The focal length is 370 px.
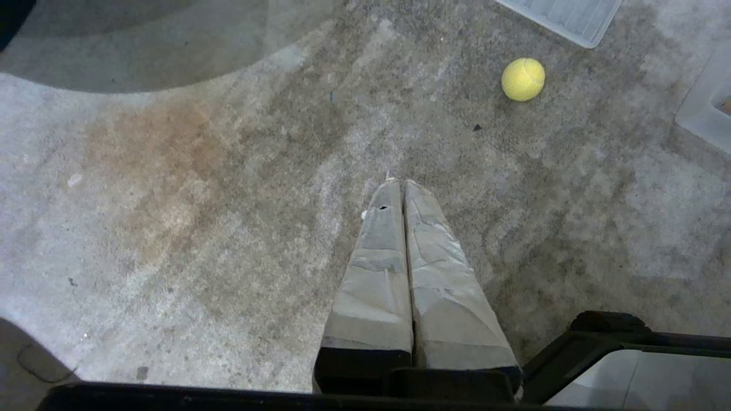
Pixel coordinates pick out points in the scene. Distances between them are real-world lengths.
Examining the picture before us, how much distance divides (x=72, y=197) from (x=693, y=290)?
3.415 ft

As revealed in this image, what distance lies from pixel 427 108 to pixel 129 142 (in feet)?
1.686

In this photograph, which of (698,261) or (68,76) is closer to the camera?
(698,261)

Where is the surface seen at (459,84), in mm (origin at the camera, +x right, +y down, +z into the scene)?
(161, -218, 631)

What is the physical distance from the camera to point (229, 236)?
0.614m

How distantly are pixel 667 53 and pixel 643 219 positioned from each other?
0.956 ft

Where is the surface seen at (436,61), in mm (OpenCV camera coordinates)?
(122, -258, 636)

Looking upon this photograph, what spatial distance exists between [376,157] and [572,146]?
13.01 inches

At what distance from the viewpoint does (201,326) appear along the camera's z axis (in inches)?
23.67

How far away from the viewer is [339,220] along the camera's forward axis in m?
0.613

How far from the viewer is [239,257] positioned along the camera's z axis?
0.611m

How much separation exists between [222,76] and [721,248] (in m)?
0.879

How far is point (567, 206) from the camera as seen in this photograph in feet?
1.996

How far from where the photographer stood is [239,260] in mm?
610

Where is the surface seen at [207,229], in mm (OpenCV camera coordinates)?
(-264, 30, 616)

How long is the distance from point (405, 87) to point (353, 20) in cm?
15.2

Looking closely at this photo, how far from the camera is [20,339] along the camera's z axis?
0.606m

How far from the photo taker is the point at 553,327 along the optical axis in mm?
590

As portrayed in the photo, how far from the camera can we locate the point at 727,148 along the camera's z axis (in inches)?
23.99

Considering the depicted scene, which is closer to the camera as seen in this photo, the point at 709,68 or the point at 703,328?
the point at 703,328
